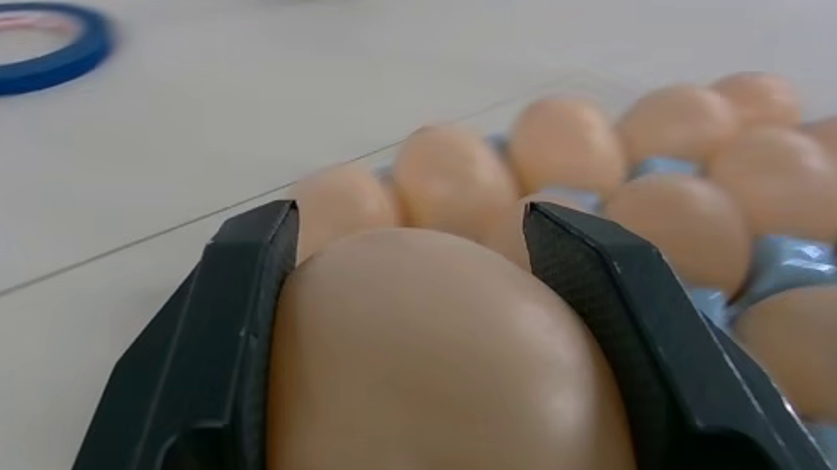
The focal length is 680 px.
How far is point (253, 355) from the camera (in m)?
0.067
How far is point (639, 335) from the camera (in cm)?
6.6
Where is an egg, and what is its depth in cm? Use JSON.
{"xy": [452, 419], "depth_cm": 6.5}
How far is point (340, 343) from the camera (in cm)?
7.3
